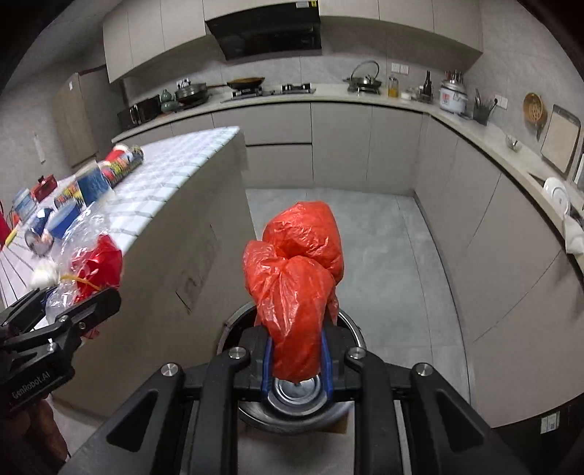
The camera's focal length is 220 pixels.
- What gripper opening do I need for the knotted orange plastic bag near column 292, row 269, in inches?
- 1.7 inches.
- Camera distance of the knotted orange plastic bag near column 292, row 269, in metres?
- 0.112 metres.
